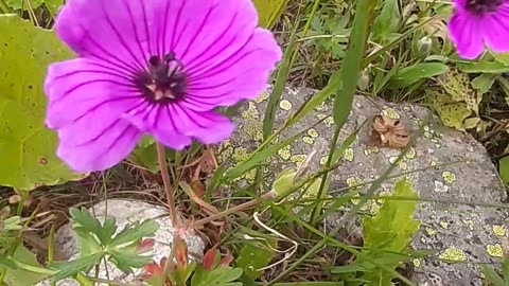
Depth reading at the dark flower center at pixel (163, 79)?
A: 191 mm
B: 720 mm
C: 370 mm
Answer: A
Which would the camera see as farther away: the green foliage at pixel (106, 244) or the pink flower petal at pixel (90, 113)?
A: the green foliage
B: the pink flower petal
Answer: A
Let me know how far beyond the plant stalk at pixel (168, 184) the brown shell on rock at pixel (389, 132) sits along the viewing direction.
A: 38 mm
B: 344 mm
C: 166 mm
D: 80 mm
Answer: D
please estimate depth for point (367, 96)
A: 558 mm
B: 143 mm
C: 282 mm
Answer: C
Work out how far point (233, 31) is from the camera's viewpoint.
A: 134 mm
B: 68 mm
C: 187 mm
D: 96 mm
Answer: C
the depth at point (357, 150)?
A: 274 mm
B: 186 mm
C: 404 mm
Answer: A
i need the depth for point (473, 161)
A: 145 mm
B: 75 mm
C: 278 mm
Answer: C
